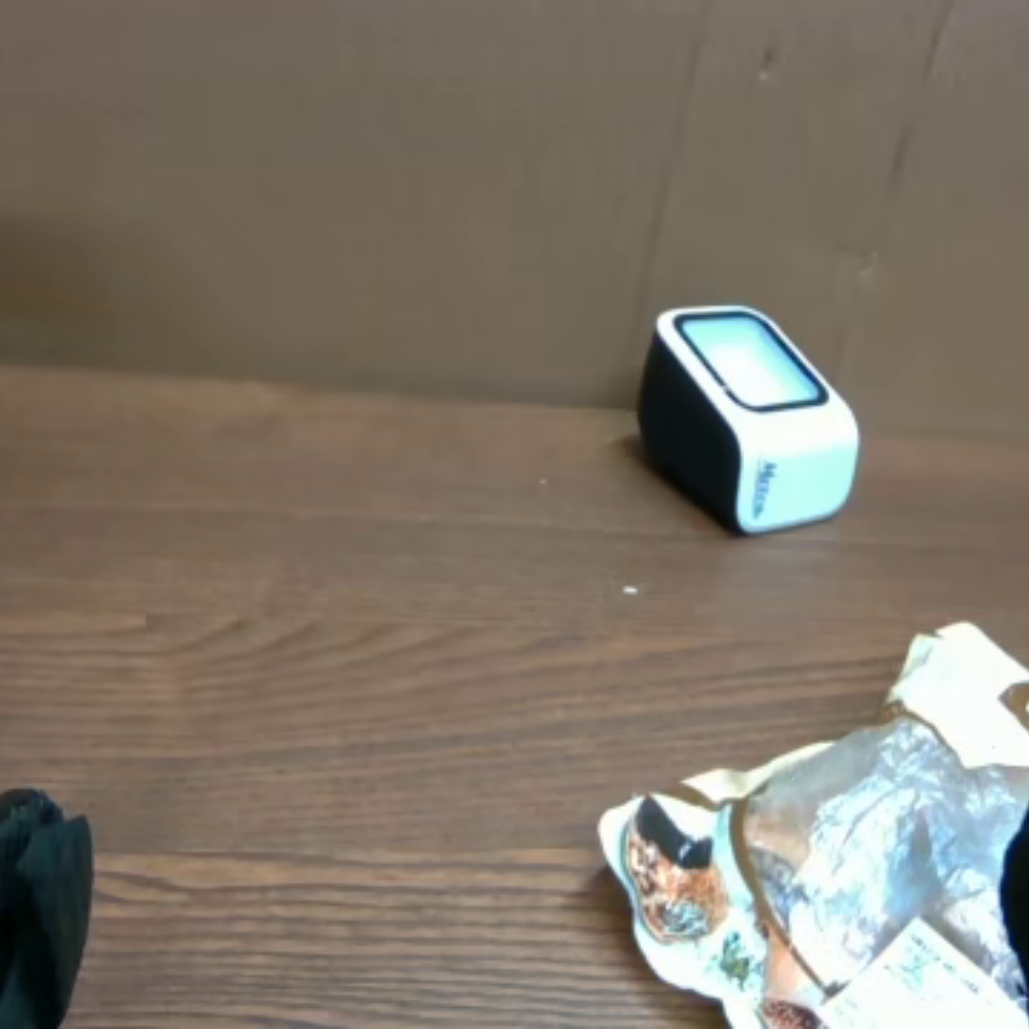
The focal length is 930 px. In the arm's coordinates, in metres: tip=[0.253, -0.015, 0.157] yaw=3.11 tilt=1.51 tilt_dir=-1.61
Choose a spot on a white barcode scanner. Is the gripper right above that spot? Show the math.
White barcode scanner: at (750, 418)
Where the gripper would land: below the picture
Offset right in the picture: about 0.139 m
Offset up in the picture: about 0.391 m
Picture right, in the arm's axes = (cos(yaw), sin(yaw)) = (cos(3.11), sin(3.11)) = (-1.000, 0.032)
Picture up, in the arm's axes = (-sin(yaw), cos(yaw)) = (-0.032, -1.000)
Move = offset right * picture right + offset up * picture up = 0.139 * (-1.000, 0.032) + 0.391 * (-0.032, -1.000) = (-0.152, -0.387) m
Goal = tip + move = (0.253, -0.015) + (-0.152, -0.387) = (0.101, -0.402) m
Distance to move = sqrt((-0.152)^2 + (-0.387)^2) = 0.416 m
Lined up (within 0.02 m)? 0.416 >= 0.02, so no
